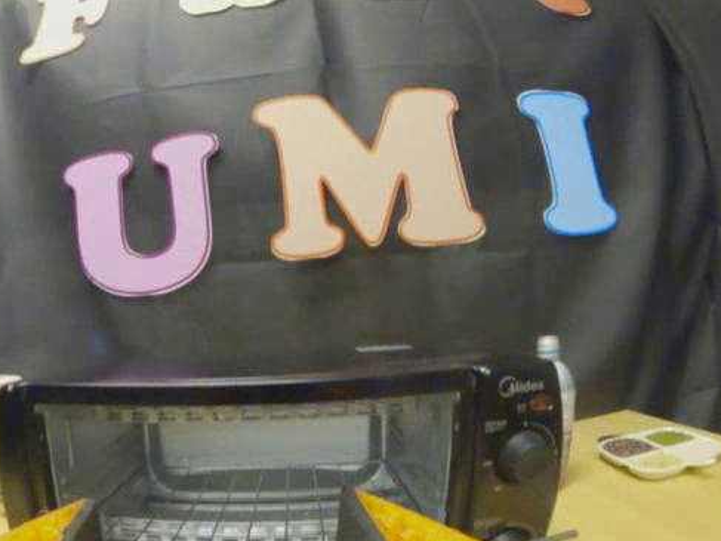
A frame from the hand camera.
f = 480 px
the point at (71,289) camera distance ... 0.754m
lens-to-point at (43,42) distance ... 0.835m
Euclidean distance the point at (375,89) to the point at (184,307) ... 0.558m
